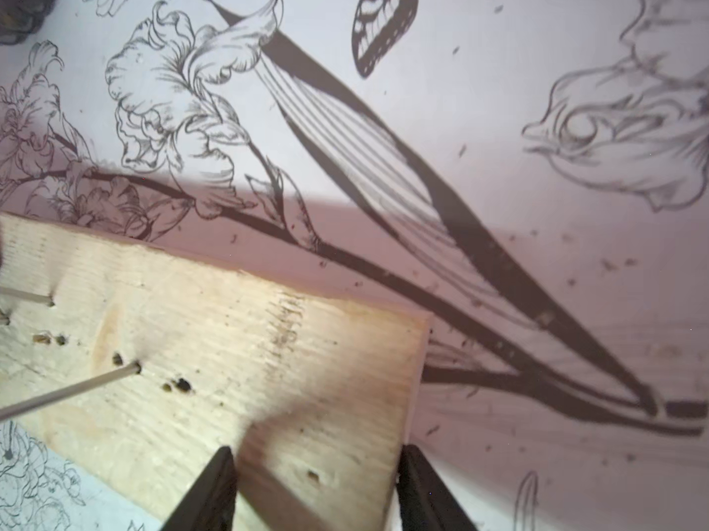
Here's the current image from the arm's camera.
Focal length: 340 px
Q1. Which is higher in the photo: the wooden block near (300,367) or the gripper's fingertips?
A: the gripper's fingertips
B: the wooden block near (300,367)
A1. B

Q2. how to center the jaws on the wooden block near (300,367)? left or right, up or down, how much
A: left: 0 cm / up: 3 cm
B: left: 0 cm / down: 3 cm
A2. A

